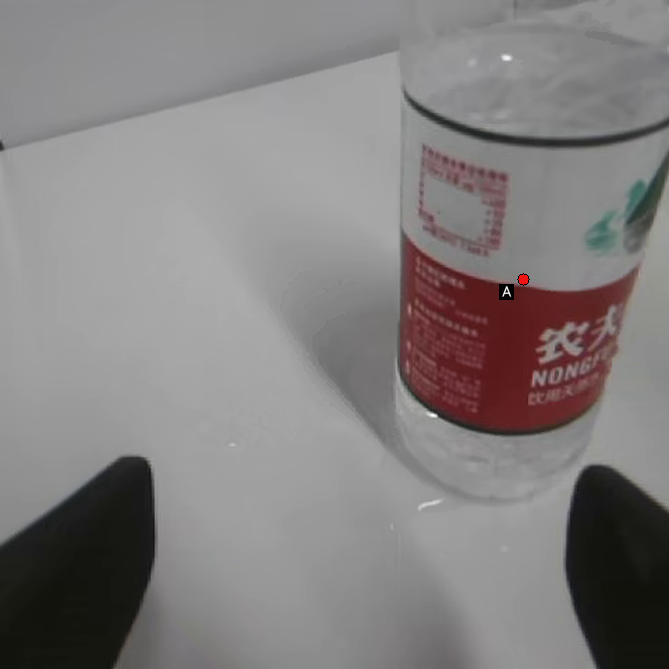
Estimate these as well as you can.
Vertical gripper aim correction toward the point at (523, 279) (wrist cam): Up.
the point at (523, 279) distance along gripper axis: 4cm.
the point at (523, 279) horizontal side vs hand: Right.
